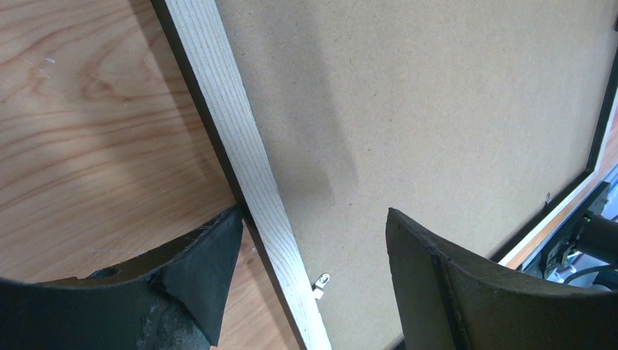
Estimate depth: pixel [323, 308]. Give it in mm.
Approximately 198 mm
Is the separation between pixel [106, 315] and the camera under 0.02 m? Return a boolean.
False
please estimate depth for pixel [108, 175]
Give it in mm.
Approximately 117 mm
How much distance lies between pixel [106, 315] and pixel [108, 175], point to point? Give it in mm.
Approximately 80 mm
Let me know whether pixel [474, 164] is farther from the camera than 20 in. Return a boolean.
False
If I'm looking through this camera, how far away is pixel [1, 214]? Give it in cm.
Approximately 10.3 cm
